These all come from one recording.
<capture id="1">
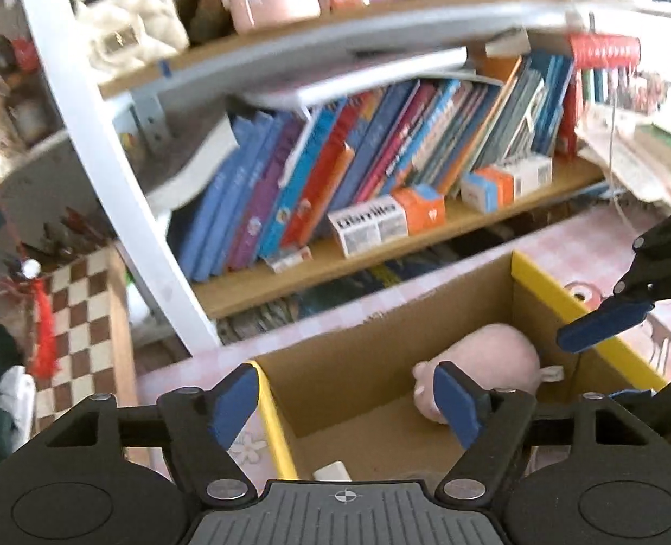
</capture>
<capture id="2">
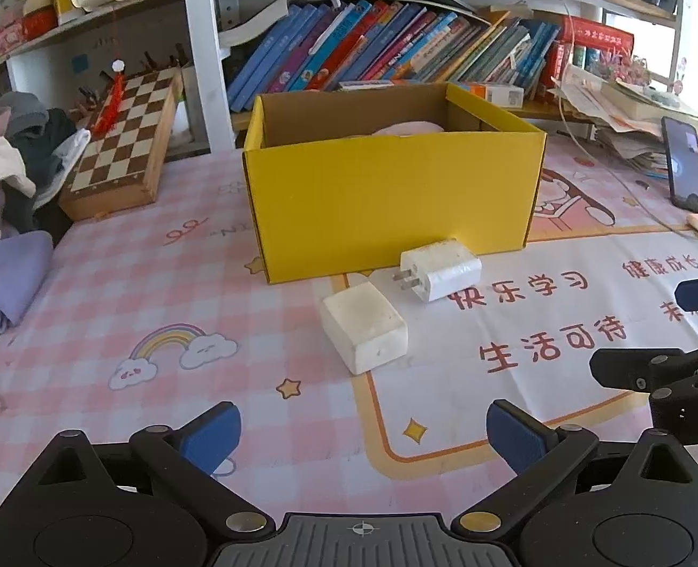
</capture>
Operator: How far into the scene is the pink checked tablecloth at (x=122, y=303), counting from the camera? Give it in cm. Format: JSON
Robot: {"answer_cm": 32.7}
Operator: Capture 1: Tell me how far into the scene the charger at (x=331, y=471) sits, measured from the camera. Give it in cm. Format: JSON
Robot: {"answer_cm": 29.6}
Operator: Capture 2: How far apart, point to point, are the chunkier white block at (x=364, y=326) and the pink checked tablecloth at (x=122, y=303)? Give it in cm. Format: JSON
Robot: {"answer_cm": 23.2}
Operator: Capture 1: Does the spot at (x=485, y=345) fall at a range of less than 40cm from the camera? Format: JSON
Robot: {"answer": true}
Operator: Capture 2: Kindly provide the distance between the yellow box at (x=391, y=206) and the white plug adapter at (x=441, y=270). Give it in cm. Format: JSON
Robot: {"answer_cm": 6.2}
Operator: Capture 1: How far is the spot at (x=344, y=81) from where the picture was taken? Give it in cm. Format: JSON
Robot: {"answer_cm": 33.7}
